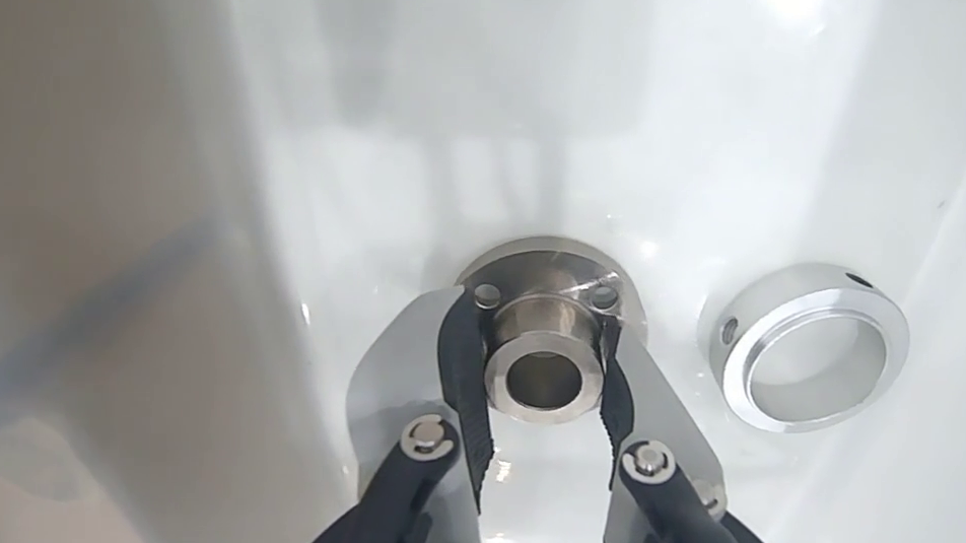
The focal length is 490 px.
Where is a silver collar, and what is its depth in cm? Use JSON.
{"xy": [811, 359], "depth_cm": 14.0}
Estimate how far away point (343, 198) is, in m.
0.117
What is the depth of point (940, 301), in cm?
13.3
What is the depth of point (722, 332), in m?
0.136
